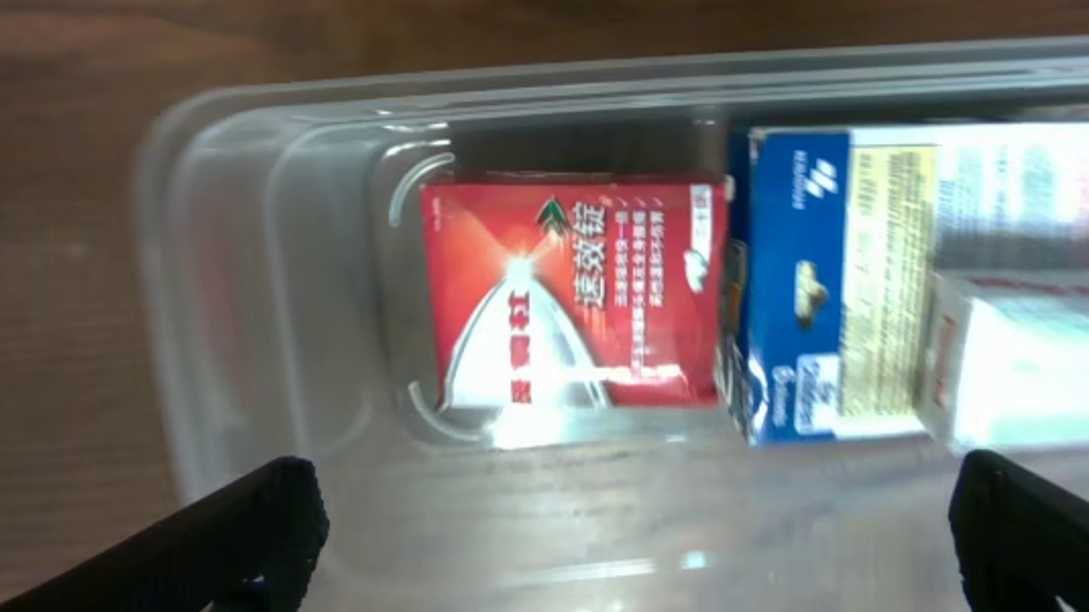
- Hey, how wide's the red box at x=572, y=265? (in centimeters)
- 8.3 cm.
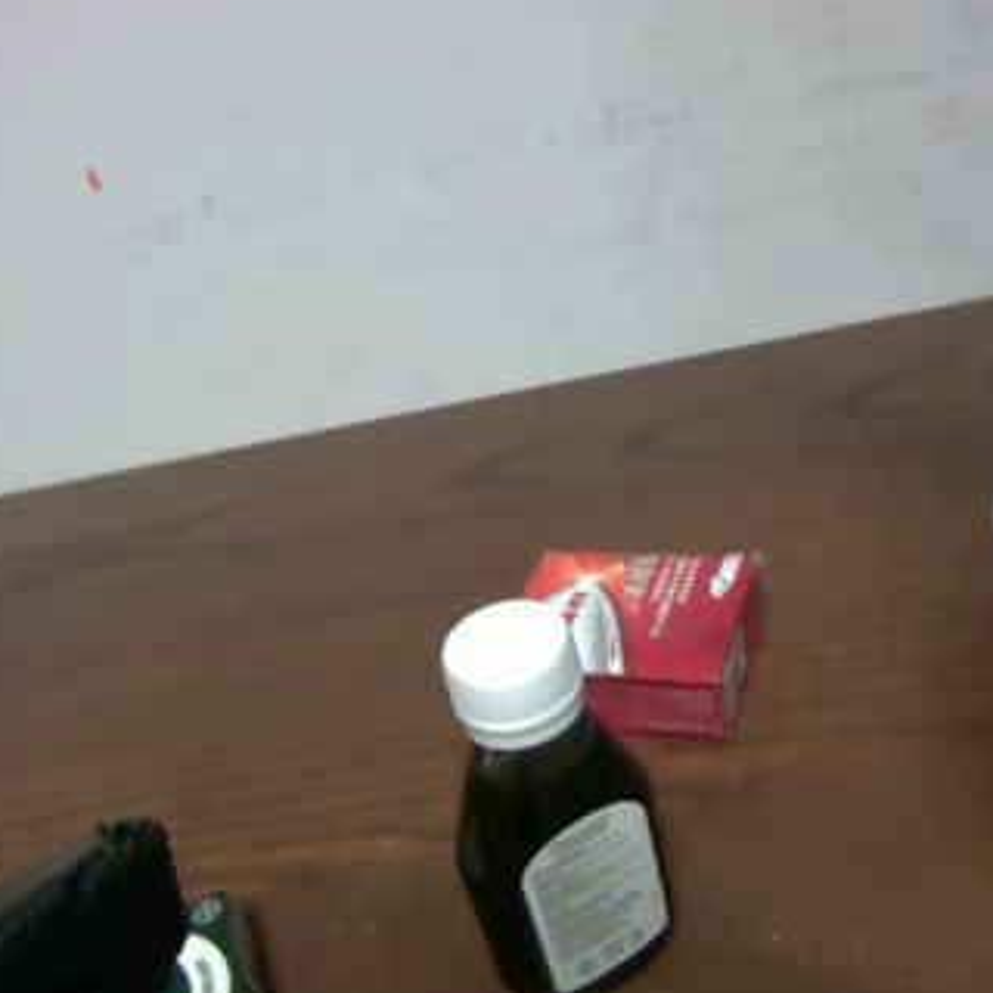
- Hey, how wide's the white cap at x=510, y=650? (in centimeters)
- 2.9 cm.
